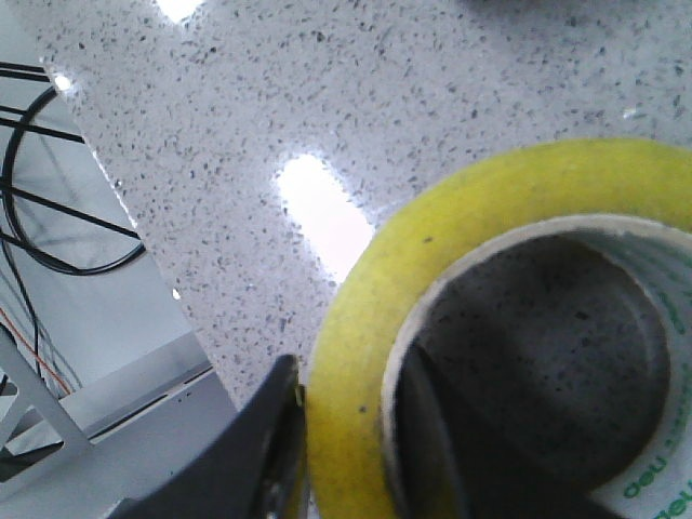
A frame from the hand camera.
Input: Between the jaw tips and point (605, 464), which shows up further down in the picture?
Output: point (605, 464)
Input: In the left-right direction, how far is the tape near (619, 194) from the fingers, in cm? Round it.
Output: right 4
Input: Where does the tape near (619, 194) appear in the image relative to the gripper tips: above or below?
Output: above
